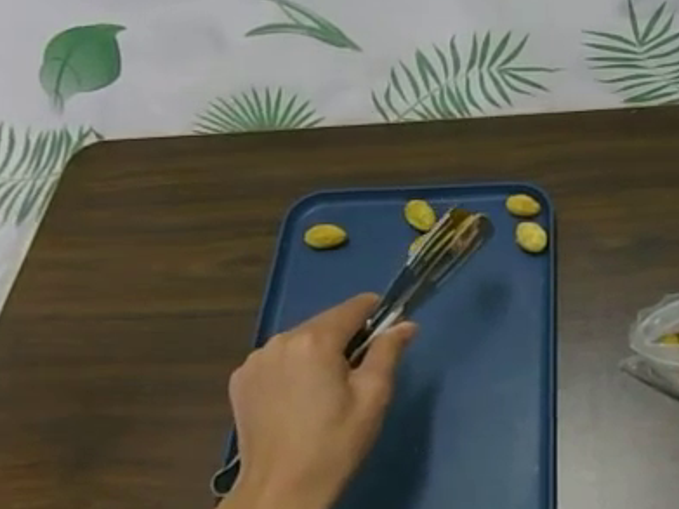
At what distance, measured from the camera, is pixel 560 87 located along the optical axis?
69.0 centimetres

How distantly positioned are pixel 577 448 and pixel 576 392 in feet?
0.136

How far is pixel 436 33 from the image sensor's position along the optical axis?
0.664m

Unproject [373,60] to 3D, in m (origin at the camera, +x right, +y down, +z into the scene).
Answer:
(0.027, -0.181, 0.702)

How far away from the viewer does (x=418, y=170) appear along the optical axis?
0.728 m

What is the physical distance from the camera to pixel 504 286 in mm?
631

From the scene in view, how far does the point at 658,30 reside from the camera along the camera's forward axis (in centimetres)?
62.1

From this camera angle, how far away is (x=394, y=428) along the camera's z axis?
0.601m

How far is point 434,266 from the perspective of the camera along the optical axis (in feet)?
1.760

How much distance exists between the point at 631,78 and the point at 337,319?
0.365 metres

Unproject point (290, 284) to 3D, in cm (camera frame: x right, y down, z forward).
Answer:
(-3.4, 2.4, 68.3)

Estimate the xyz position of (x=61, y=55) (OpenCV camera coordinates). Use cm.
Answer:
(-22.4, -18.6, 75.3)

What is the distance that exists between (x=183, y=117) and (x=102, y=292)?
0.618 ft

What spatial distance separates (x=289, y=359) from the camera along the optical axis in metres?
0.473

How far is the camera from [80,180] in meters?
0.842
